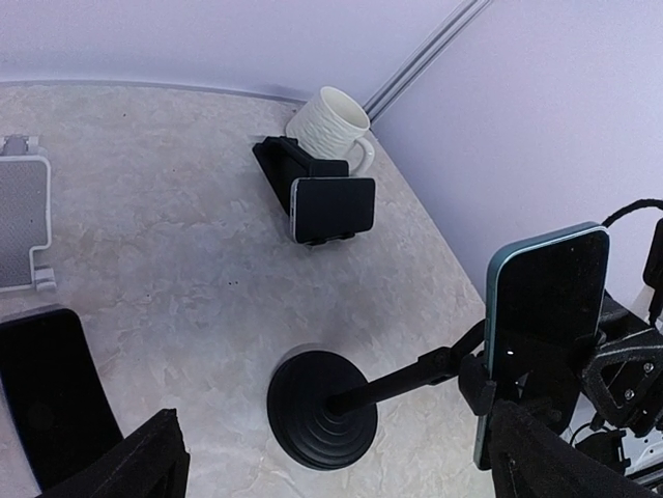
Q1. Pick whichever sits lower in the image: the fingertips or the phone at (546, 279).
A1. The fingertips.

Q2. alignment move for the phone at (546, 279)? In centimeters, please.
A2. 8.9 centimeters to the right; 1.6 centimeters up.

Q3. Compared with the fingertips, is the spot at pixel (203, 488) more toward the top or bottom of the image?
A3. Bottom.

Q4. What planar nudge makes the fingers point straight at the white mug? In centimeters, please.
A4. 0.2 centimeters to the left; 3.1 centimeters up.

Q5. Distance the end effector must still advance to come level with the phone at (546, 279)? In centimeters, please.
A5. 5.4 centimeters.

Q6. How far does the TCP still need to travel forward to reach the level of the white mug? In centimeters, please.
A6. 43.2 centimeters.

